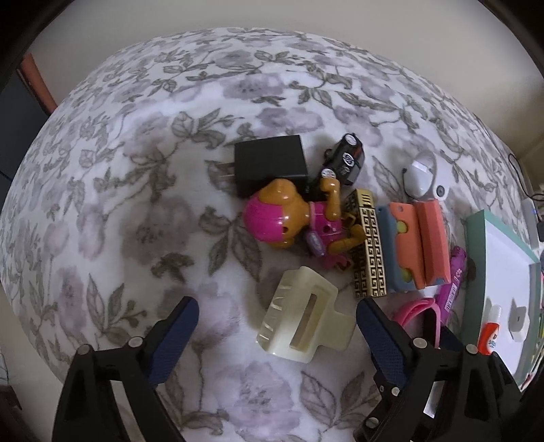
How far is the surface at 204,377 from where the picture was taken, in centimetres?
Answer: About 11.9 cm.
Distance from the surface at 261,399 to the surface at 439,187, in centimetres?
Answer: About 21.3 cm.
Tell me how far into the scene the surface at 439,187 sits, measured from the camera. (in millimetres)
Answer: About 130 mm.
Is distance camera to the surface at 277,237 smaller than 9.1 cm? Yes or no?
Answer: No.
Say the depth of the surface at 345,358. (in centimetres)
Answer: About 12.9 cm.
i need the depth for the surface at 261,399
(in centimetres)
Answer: About 11.7 cm.
